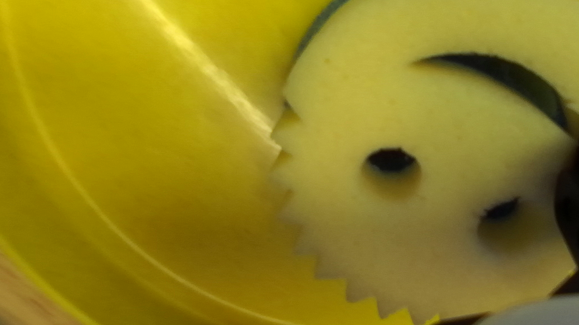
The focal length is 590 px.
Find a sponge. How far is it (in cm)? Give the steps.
Position in the image: (417, 170)
Edges: (296, 60), (552, 195)
Apparent span = √((552 − 296)² + (195 − 60)²) = 289 px
Actual span ≈ 7.4 cm
Distance from the camera = focal length × actual span ÷ apparent span = 590 × 7.4 ÷ 289 = 15.1 cm
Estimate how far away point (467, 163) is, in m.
0.151
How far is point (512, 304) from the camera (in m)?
0.172
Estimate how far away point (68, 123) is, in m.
0.176
